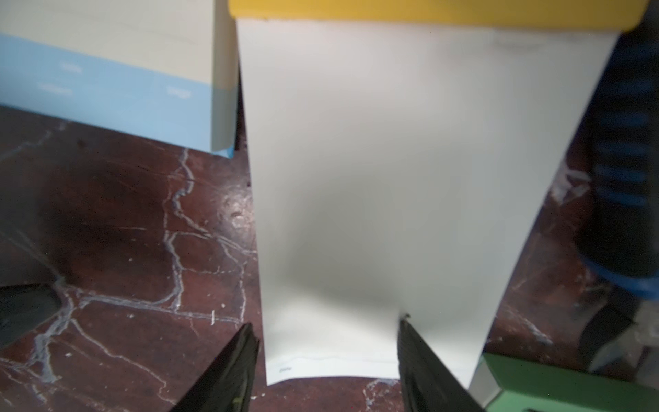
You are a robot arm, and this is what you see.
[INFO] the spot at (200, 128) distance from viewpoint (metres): 0.06
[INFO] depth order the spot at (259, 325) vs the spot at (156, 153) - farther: spot at (259, 325)
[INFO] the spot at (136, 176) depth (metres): 0.09
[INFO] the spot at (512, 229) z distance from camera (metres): 0.09
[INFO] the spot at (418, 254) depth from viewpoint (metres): 0.09
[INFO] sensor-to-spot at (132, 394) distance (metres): 0.14
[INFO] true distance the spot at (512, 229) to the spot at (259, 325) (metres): 0.12
